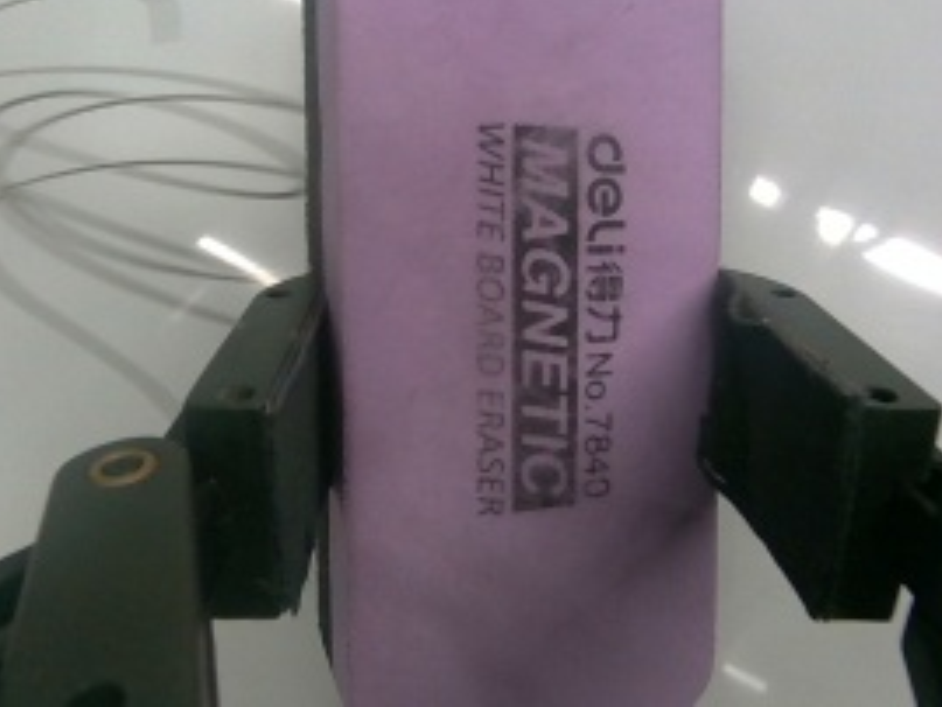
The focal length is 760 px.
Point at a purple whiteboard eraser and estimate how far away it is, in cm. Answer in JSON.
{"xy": [513, 33], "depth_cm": 8.2}
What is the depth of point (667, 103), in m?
0.087
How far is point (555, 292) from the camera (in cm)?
8.7
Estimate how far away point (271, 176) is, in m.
0.136
